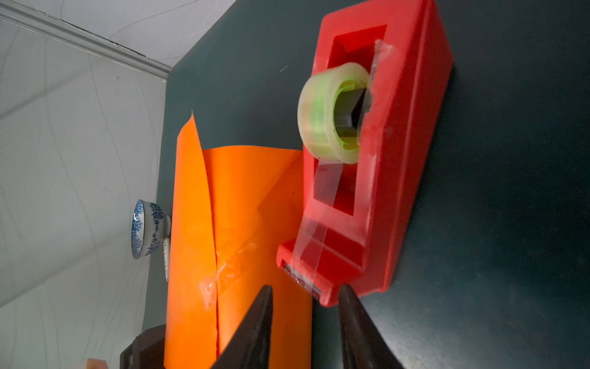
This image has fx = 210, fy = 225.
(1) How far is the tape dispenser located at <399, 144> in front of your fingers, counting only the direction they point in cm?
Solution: Approx. 3.7 cm
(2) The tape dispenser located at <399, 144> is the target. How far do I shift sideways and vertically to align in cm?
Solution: 4.9 cm to the right, 5.5 cm up
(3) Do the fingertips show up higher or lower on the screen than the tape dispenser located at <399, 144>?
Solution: Lower
